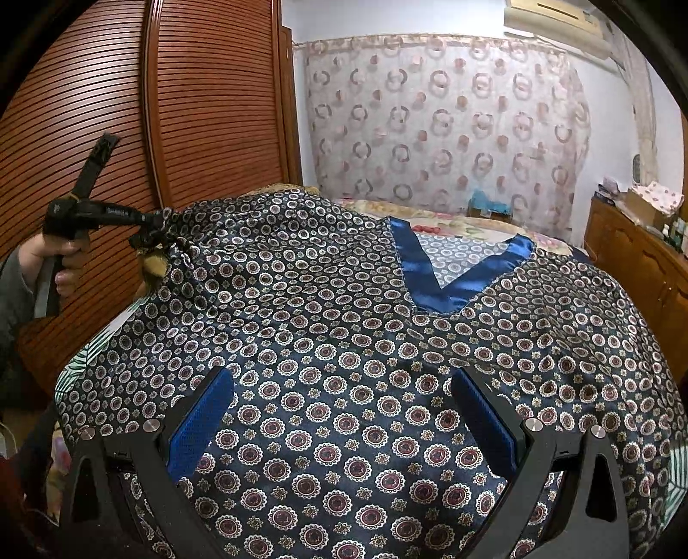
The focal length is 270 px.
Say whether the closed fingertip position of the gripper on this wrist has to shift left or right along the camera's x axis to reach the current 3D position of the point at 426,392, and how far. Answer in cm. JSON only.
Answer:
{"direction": "right", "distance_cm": 6.0}

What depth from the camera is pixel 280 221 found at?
0.450 m

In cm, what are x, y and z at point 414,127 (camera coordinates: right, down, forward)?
(54.6, -126.2, 170.6)

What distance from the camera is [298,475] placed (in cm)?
13.3

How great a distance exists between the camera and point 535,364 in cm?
18.8

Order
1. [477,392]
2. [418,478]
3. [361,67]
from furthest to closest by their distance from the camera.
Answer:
1. [361,67]
2. [418,478]
3. [477,392]

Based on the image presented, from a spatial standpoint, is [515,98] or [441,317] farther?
[515,98]

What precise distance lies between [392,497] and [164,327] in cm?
27.7

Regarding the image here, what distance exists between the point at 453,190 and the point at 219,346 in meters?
2.044

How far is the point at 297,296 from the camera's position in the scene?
0.307m

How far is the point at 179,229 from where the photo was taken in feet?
1.362

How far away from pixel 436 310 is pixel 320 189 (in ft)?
7.738

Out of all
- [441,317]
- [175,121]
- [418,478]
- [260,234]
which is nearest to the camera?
[418,478]

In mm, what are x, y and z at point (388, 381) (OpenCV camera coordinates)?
(35, 65, 196)

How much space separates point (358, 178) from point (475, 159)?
3.254 ft

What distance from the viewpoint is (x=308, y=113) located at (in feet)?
6.564

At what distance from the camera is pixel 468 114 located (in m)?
1.464

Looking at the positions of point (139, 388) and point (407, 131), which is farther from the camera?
point (407, 131)

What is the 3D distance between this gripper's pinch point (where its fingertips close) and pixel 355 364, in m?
0.087

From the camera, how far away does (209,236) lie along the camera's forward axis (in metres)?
0.387

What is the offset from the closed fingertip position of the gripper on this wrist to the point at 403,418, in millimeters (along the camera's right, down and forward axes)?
(40, 47, 37)

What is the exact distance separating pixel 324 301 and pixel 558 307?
0.280m

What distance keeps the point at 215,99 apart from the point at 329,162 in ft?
4.957

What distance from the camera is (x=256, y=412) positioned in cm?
17.5

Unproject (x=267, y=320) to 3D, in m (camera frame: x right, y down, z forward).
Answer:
(-0.075, 0.026, 0.264)

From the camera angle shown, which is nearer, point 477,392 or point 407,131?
point 477,392

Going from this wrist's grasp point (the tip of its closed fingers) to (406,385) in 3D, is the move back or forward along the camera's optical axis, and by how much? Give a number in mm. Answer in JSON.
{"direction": "forward", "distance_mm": 61}
